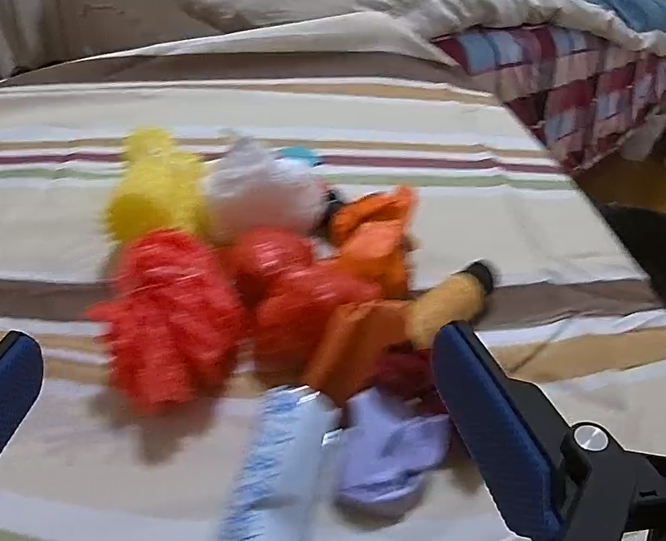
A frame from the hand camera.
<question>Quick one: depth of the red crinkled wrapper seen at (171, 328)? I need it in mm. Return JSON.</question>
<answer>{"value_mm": 187}</answer>
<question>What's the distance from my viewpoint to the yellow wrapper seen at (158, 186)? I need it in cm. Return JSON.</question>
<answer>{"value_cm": 23.8}</answer>
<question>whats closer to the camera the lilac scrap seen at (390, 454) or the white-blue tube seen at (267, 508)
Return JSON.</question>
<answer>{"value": "white-blue tube"}</answer>
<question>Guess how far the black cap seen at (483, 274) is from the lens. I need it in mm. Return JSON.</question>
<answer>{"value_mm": 252}</answer>
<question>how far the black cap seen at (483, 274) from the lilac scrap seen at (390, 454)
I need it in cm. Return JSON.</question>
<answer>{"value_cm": 10.8}</answer>
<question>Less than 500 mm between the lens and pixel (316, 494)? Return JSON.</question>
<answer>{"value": true}</answer>
